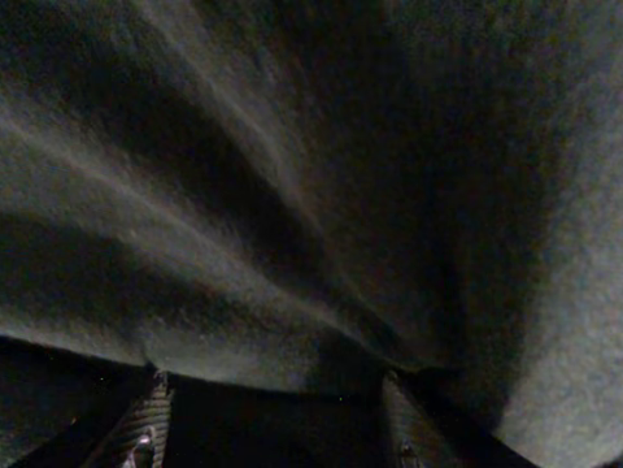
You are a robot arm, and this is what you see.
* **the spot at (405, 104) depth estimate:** 74 mm
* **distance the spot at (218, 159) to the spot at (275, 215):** 15 mm
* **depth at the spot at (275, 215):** 81 mm
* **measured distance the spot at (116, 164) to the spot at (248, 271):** 33 mm
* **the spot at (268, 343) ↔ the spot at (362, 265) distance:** 28 mm
